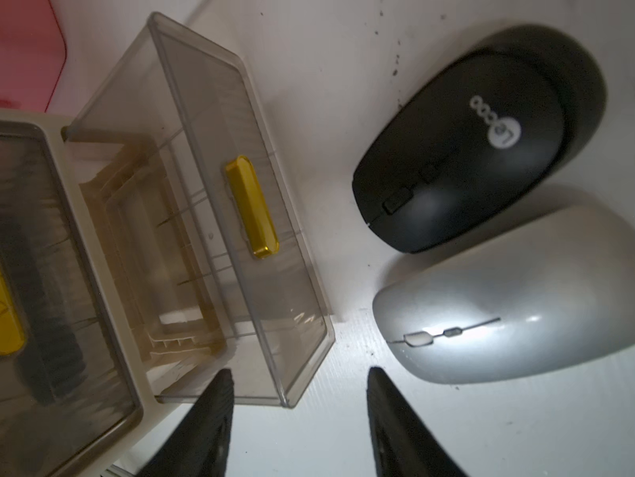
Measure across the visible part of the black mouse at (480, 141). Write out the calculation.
Real span ~ 5.3 cm
Opposite edges: (432, 79), (522, 195)
Apparent span = sqrt((522 - 432)**2 + (195 - 79)**2) = 147 px
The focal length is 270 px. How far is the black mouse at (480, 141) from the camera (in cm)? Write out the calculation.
Distance = focal length * real span / apparent span = 270 * 5.3 / 147 = 9.7 cm
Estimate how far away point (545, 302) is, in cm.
10.5
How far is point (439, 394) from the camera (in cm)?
15.4
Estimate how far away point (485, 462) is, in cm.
14.8
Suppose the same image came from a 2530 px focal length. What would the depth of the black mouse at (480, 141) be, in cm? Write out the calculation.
Distance = focal length * real span / apparent span = 2530 * 5.3 / 147 = 91.2 cm
